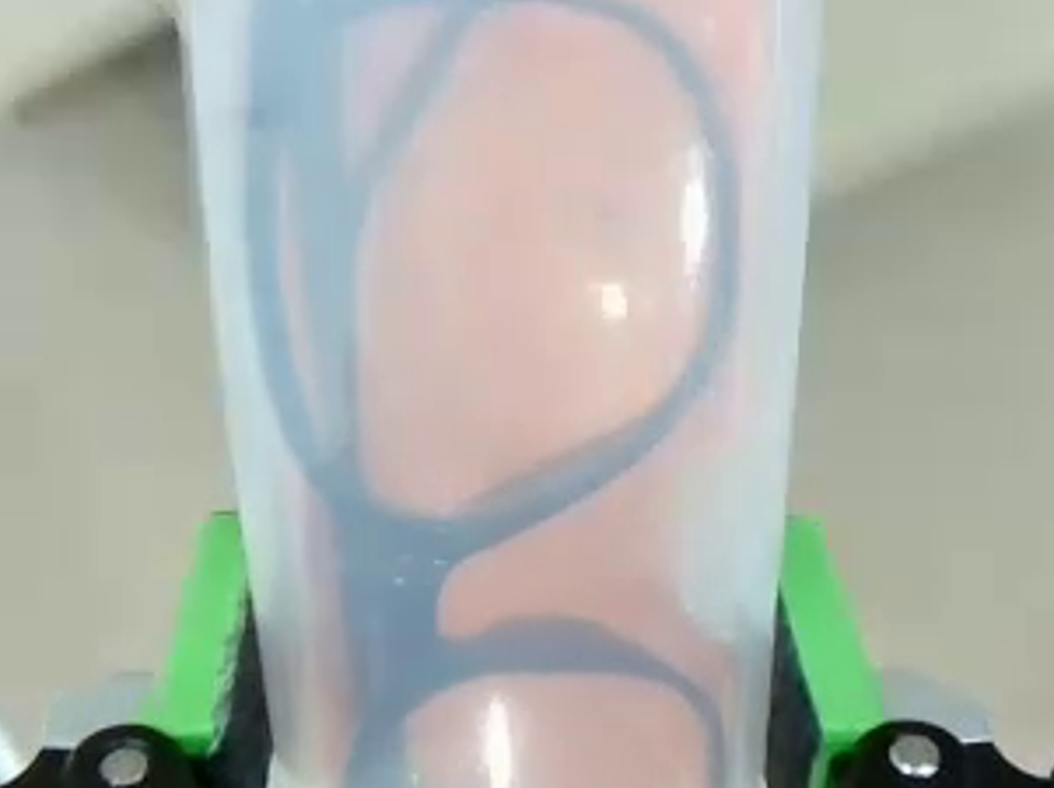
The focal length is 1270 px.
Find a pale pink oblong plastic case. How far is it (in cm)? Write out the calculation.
Position in the image: (502, 281)
Edges: (229, 416), (793, 416)
Size in the image = 793 − 229 = 564 px
Real size ≈ 5.7 cm
Depth = focal length × real size / size in the image = 1270 × 5.7 / 564 = 12.8 cm
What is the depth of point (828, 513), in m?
0.440
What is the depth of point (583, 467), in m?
0.123
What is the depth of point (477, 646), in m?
0.127
